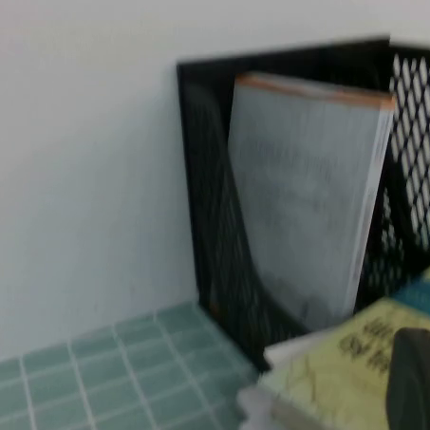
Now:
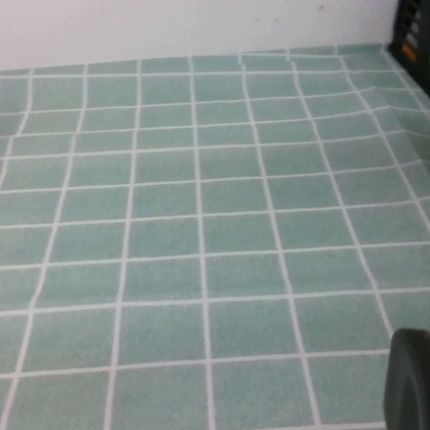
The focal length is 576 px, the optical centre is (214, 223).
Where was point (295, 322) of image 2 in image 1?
out of view
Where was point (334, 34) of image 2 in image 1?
[150, 303]
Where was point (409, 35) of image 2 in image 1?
[211, 297]
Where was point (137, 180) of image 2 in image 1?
out of view
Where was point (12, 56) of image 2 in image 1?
out of view
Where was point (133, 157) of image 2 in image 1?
out of view
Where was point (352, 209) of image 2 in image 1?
out of view
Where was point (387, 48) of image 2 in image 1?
[198, 303]
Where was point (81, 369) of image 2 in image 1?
out of view
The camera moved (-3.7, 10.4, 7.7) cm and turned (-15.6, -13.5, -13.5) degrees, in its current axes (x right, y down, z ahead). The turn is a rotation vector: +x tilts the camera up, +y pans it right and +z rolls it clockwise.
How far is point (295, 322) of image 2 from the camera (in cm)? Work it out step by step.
Same point in image 1: out of view, so can't triangulate
Estimated depth ≈ 32.7 cm
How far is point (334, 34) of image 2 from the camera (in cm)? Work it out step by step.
Same point in image 1: (150, 303)
Lens distortion: small
With the camera's turn undone = (150, 303) rotated by (15.6, 13.5, 13.5) degrees = (288, 145)
Parallax in y = 145 - 34 = 111 px
Pixels from centre = 145 - 223 = -78 px
Depth = (focal length · move down - pixels from centre · move ahead) / parallax = (576 · 10.4 - (-78) · 7.7) / 111 = (5990.4 - (-600.6)) / 111 = 6591 / 111 = 59.4 cm
